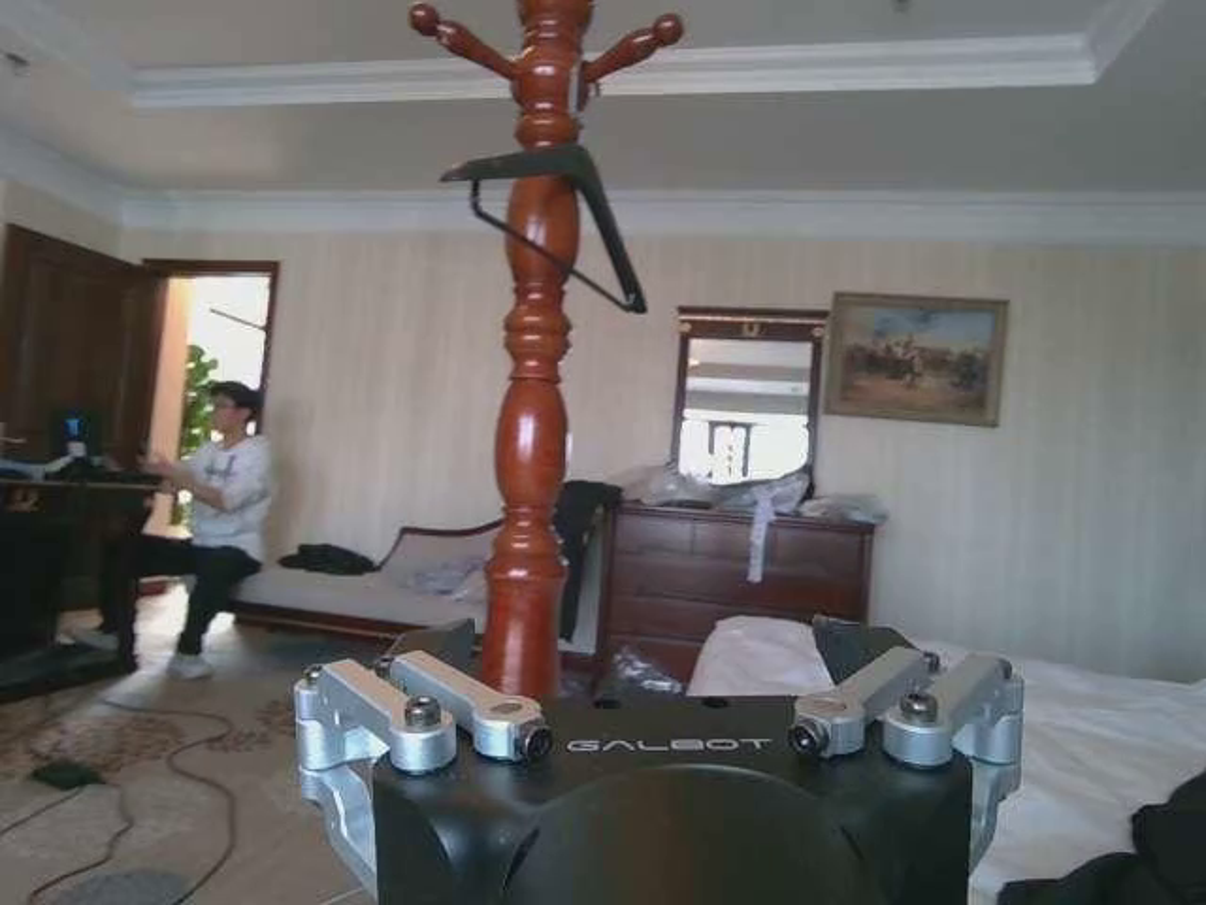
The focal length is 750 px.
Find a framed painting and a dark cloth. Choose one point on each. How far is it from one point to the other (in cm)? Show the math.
Framed painting: pixel (911, 357), depth ≈ 362.8 cm
Dark cloth: pixel (315, 557), depth ≈ 391.3 cm
Difference across the image ≈ 319.0 cm
Depth difference = 391.3 − 362.8 = 28.5 cm
Total distance = √(difference across the image² + depth difference²) = √(319.0² + 28.5²) = 320.3 cm
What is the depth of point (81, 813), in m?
1.833
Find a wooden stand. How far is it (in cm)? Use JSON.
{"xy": [551, 76], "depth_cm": 78.1}
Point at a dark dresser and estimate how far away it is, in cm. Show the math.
Pixel: (681, 560)
Edge pixels: (609, 588), (866, 608)
Span in the image = √((866 − 609)² + (608 − 588)²) = 258 px
Actual span ≈ 111.1 cm
Distance = focal length × actual span / span in the image = 750 × 111.1 / 258 = 323.0 cm
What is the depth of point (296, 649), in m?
3.676
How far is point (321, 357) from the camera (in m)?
4.221
